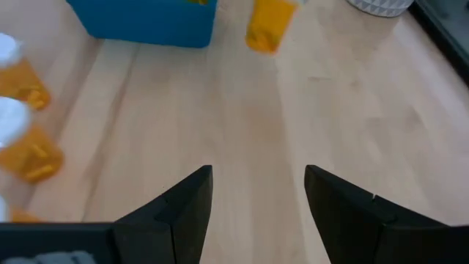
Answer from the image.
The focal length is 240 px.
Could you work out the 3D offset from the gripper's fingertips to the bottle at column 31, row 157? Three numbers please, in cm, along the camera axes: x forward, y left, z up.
(8.0, 17.4, 0.0)
